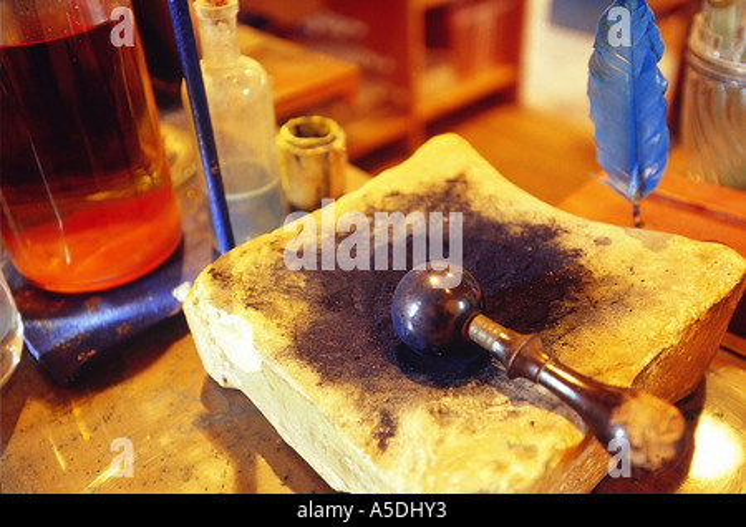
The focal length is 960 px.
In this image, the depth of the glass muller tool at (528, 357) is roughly 20 in.
